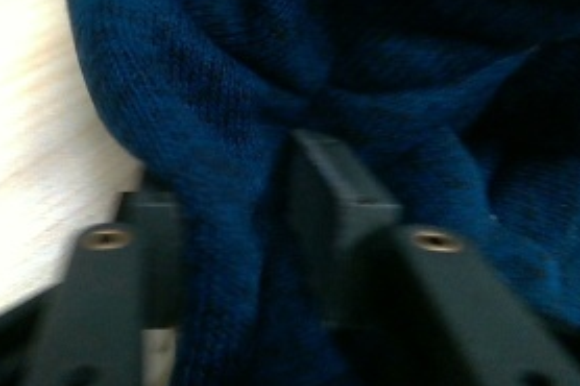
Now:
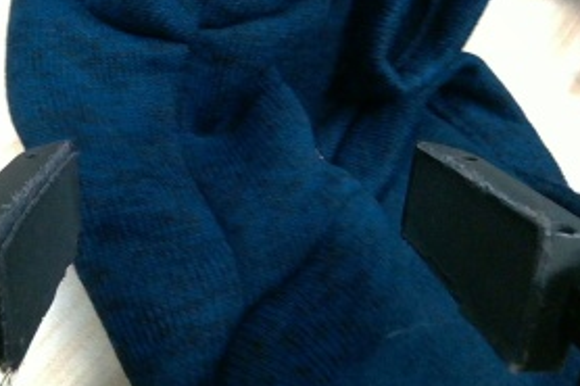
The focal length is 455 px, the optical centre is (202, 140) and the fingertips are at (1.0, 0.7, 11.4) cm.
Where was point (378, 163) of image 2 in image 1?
[558, 228]
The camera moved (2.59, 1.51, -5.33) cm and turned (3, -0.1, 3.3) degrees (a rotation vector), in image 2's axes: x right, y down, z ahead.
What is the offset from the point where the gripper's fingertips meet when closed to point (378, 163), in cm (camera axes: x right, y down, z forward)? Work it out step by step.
In image 1: (558, 228)
Lens distortion: small
With the camera's turn undone = (558, 228) rotated by (-3, 0.1, -3.3) degrees = (568, 232)
Parallax in x = 568 − 378 = 190 px
Pixels from centre = 568 − 202 = 366 px
Depth = (focal length × move right − pixels from centre × move ahead) / parallax = (455 × 2.59 − 366 × (-5.33)) / 190 = (1178.45 − (-1950.78)) / 190 = 3129.23 / 190 = 16.5 cm
Right of the camera = (x − centre x) × depth / focal length = (378 − 202) × 16.5 / 455 = 6.4 cm
Down from the camera = (y − centre y) × depth / focal length = (163 − 140) × 16.5 / 455 = 0.8 cm
Offset = (right, down, depth) − fingertips = (6.4, 0.8, 16.5) − (1.0, 0.7, 11.4) = (5.4, 0.1, 5.1) cm
Between the fingers? no
